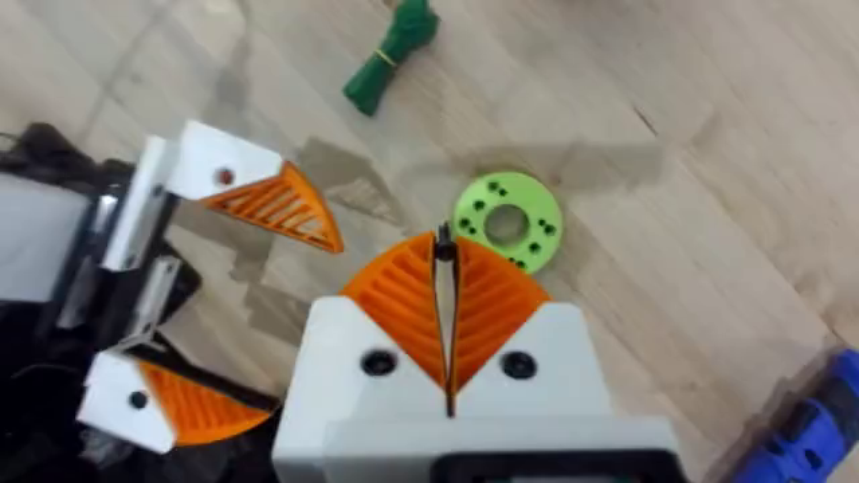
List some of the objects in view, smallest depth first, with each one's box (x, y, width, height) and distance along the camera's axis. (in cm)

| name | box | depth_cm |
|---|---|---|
| green bundle | [344, 0, 95, 115] | 37.5 |
| blue plastic tool | [731, 350, 128, 133] | 39.3 |
| lime green ring | [452, 172, 112, 102] | 40.3 |

